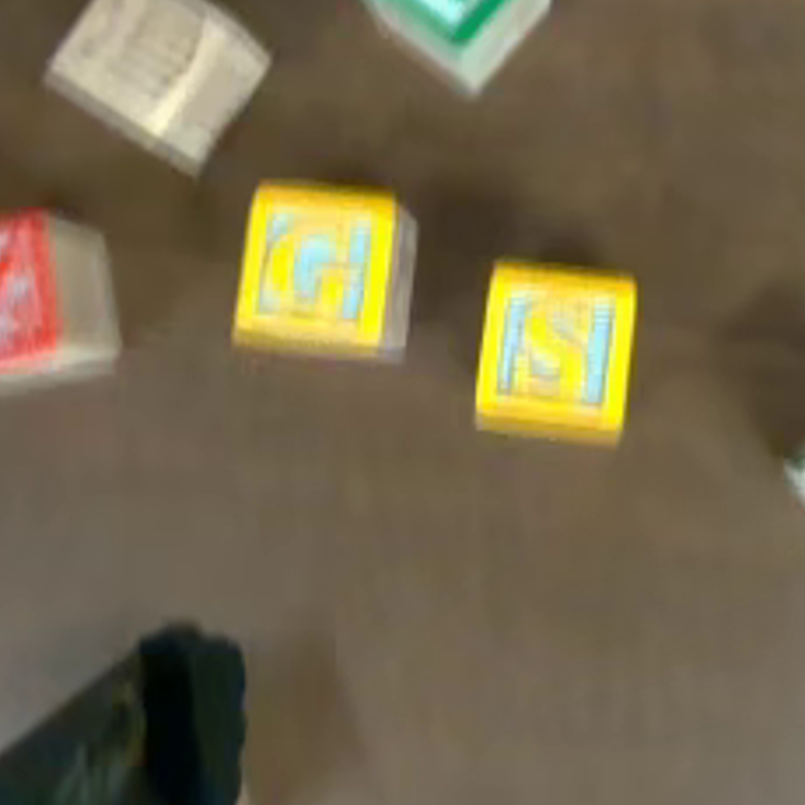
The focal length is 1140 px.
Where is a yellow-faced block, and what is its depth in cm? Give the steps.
Pixel: (565, 313)
Edges: (485, 345), (628, 360)
Size in the image = √((628 − 485)² + (360 − 345)²) = 144 px
True size ≈ 3.0 cm
Depth = focal length × true size / size in the image = 1140 × 3.0 / 144 = 23.8 cm
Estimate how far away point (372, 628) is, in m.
0.262
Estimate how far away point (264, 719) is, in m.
0.261
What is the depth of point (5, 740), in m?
0.263
